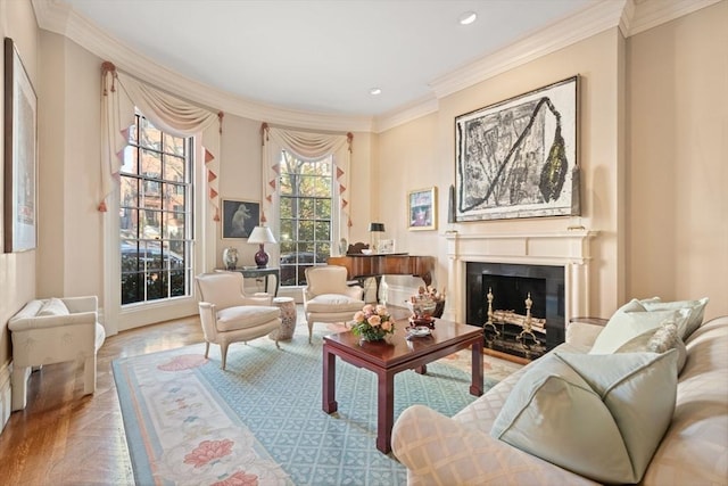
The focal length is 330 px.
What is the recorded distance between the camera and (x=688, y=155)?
9.78 ft

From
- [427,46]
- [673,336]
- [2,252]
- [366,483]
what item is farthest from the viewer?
[427,46]

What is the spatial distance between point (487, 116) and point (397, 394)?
3413 mm

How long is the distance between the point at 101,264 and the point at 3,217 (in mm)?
1866

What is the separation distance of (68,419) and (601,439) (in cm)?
311

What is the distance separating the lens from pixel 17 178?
2502 mm

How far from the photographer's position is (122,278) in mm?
4355

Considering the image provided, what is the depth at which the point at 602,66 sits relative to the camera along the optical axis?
10.7 feet

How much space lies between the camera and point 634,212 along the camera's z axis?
3.30 meters

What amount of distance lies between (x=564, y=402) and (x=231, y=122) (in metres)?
5.80

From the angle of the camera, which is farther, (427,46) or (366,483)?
(427,46)

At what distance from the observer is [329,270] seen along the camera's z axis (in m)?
4.48

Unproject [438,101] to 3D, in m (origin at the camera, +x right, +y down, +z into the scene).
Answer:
(1.09, -2.06, 4.80)

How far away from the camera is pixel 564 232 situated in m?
3.38

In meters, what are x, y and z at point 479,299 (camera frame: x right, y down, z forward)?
(1.51, 0.74, 4.28)

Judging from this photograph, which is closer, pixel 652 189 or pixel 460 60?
pixel 652 189

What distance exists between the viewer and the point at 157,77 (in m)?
4.45

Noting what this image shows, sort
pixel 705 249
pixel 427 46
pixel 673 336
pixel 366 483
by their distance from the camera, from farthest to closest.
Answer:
pixel 427 46 → pixel 705 249 → pixel 366 483 → pixel 673 336

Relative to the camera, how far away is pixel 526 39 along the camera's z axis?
370cm

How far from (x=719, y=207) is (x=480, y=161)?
2.21 m

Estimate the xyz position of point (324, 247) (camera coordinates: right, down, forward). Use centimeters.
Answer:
(-77, 9, 639)

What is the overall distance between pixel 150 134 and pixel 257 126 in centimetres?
163

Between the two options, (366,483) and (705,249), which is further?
(705,249)
